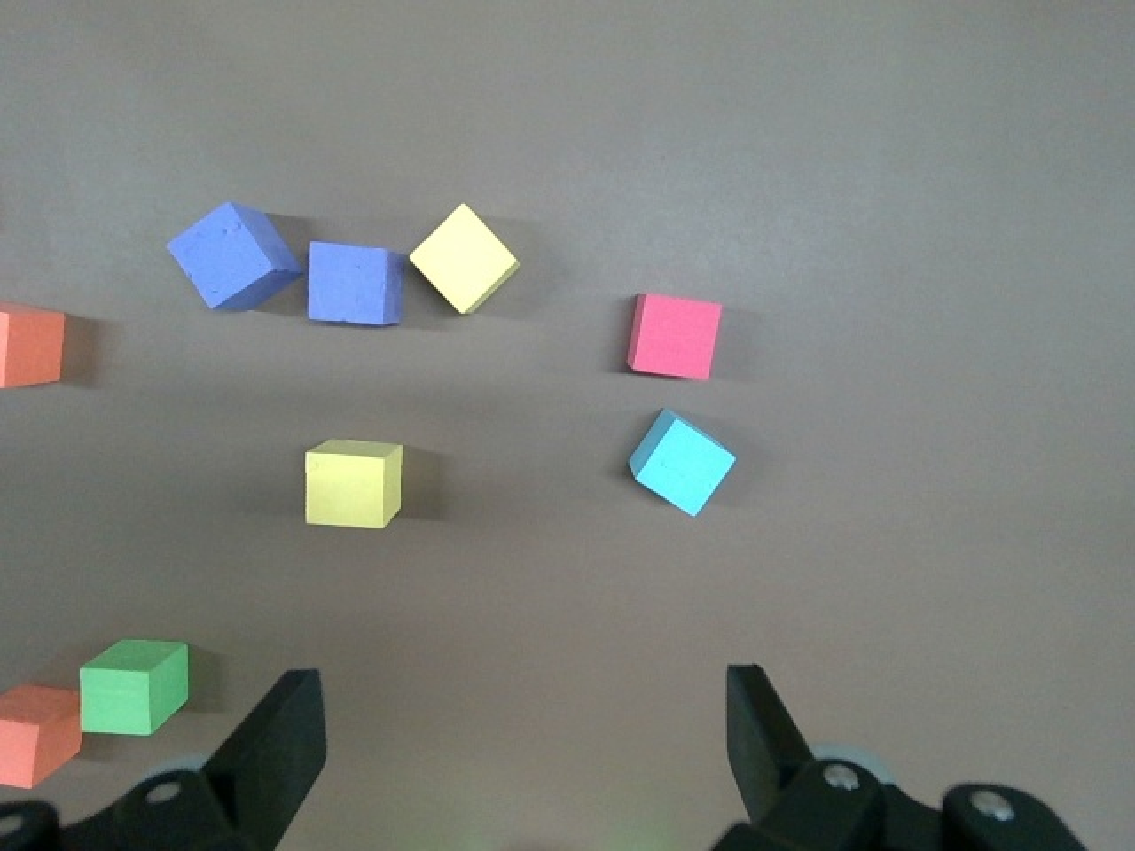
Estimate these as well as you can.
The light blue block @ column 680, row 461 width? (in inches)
2.7 inches

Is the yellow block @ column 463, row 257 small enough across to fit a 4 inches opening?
Yes

